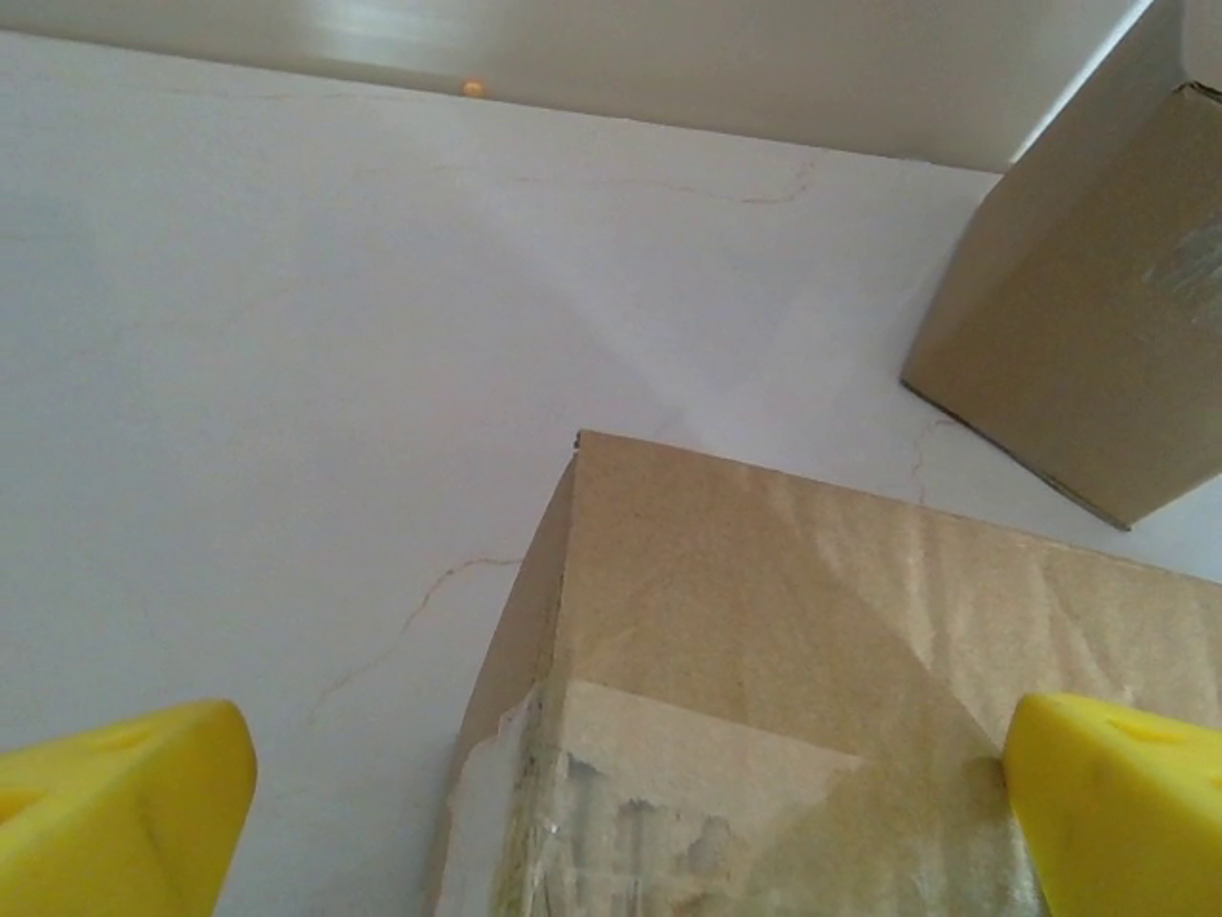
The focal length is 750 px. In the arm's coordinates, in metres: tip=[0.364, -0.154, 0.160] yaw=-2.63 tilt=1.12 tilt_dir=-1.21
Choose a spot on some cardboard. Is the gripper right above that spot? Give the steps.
Cardboard: pixel (757, 677)
Where the gripper would land: (624, 737)
Gap right in the picture ≈ 0.013 m
Gap up in the picture ≈ 0.005 m
Picture right, in the arm's axes = (cos(yaw), sin(yaw)) = (cos(-2.63), sin(-2.63)) = (-0.872, -0.490)
Picture up, in the arm's axes = (-sin(yaw), cos(yaw)) = (0.490, -0.872)
Move = gap right * picture right + gap up * picture up = 0.013 * (-0.872, -0.490) + 0.005 * (0.490, -0.872) = (-0.009, -0.011) m
Target = tip + move = (0.364, -0.154) + (-0.009, -0.011) = (0.355, -0.165) m
Length of the move = sqrt((-0.009)^2 + (-0.011)^2) = 0.014 m
Lined up (within 0.02 m)? 0.014 < 0.02, so yes
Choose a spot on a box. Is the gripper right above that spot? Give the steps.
Box: pixel (1072, 335)
Where the gripper would land: (624, 737)
Gap right in the picture ≈ 0.223 m
Gap up in the picture ≈ 0.205 m
Picture right, in the arm's axes = (cos(yaw), sin(yaw)) = (cos(-2.63), sin(-2.63)) = (-0.872, -0.490)
Picture up, in the arm's axes = (-sin(yaw), cos(yaw)) = (0.490, -0.872)
Move = gap right * picture right + gap up * picture up = 0.223 * (-0.872, -0.490) + 0.205 * (0.490, -0.872) = (-0.094, -0.288) m
Target = tip + move = (0.364, -0.154) + (-0.094, -0.288) = (0.270, -0.442) m
Length of the move = sqrt((-0.094)^2 + (-0.288)^2) = 0.303 m
Lined up (within 0.02 m)? 0.303 >= 0.02, so no
